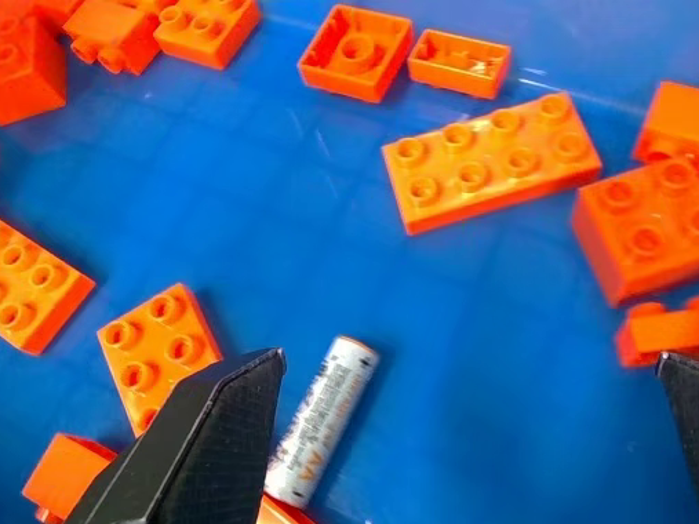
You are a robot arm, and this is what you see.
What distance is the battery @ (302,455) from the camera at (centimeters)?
approximately 14.5cm
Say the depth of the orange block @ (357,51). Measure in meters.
approximately 0.195m
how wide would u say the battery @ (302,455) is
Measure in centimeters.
approximately 1.3cm
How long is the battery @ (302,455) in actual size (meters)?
approximately 0.047m
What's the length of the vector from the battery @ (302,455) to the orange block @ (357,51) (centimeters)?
approximately 14.4cm
